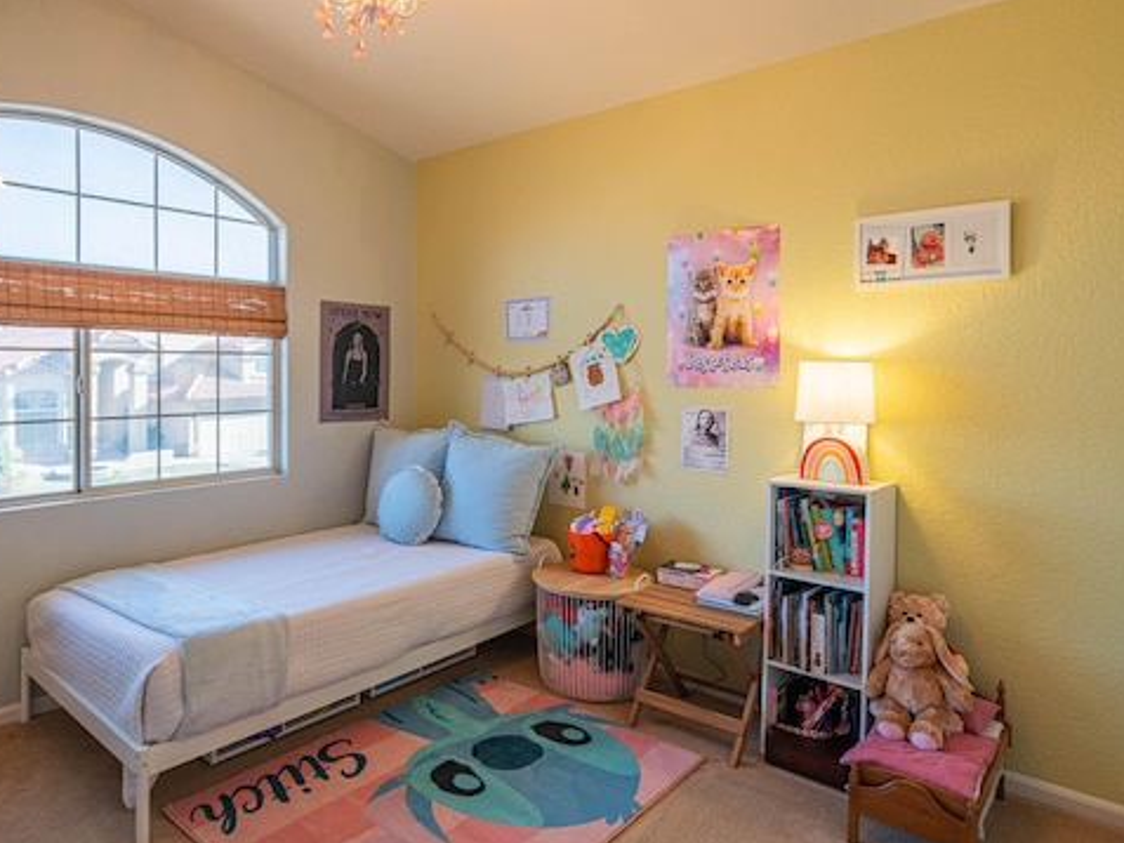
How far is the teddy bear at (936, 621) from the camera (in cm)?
235.5
